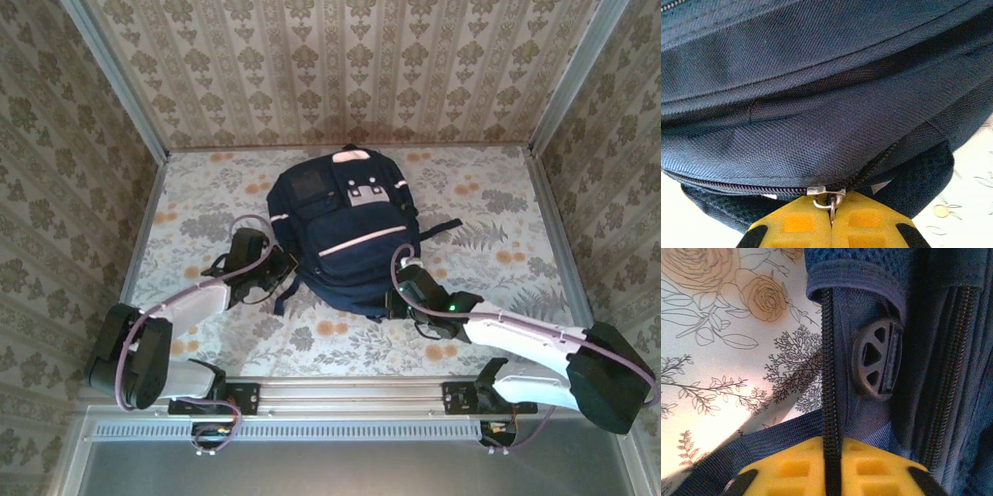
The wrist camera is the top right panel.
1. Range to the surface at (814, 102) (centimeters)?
8.1
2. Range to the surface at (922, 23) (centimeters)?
7.6
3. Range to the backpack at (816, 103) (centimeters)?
8.0
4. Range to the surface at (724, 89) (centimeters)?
8.3
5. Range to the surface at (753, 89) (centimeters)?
8.2
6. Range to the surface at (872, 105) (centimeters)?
7.5
